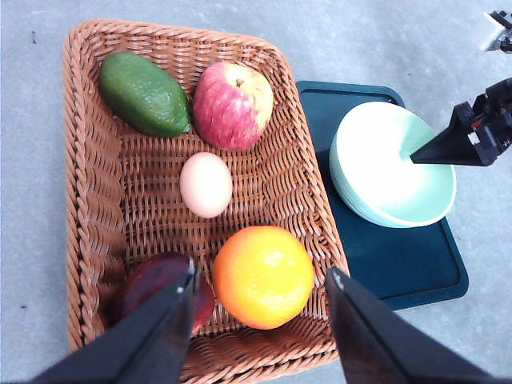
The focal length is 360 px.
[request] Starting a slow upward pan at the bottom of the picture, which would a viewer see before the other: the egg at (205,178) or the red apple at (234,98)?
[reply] the egg
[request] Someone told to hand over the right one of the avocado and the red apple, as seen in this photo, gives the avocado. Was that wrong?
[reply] yes
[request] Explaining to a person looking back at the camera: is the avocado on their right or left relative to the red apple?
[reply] right
